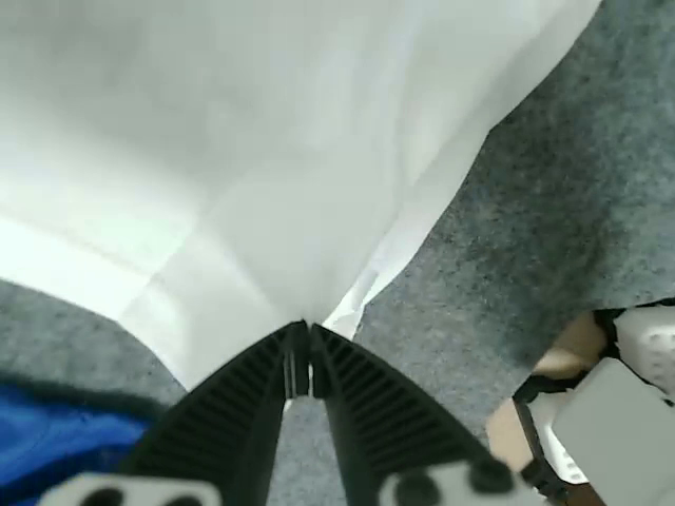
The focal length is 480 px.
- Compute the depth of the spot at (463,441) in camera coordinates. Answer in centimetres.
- Its depth is about 8.7 centimetres.
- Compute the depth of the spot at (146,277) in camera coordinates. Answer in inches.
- Maybe 6.3 inches.
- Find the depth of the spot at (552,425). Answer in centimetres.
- Close to 20.4 centimetres.
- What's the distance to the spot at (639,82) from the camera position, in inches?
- Roughly 6.5 inches from the viewpoint.
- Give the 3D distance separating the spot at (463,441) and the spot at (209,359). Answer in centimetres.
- roughly 11.1 centimetres
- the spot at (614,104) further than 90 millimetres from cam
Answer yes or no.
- yes
